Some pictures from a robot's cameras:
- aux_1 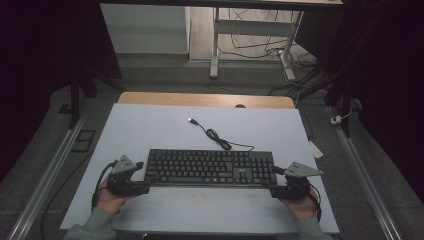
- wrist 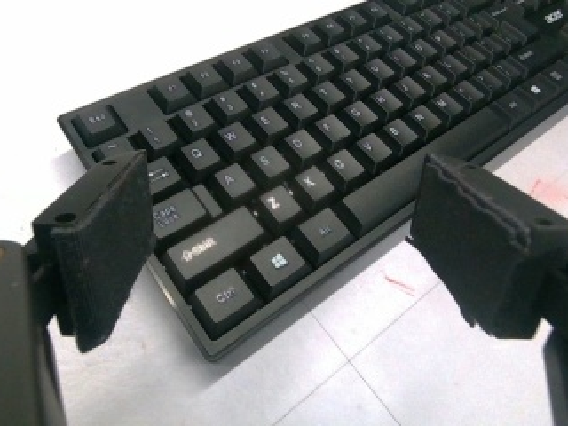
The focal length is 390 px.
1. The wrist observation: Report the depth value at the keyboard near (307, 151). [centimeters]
17.4 cm.
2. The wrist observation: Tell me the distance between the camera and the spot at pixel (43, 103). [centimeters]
18.9 cm.
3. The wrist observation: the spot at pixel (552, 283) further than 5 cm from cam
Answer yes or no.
Yes.
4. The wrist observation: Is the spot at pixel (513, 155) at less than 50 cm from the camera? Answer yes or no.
Yes.
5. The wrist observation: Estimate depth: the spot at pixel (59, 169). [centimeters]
17.1 cm.
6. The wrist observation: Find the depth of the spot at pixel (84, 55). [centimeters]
21.2 cm.
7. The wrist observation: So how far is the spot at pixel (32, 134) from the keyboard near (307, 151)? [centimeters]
13.3 cm.
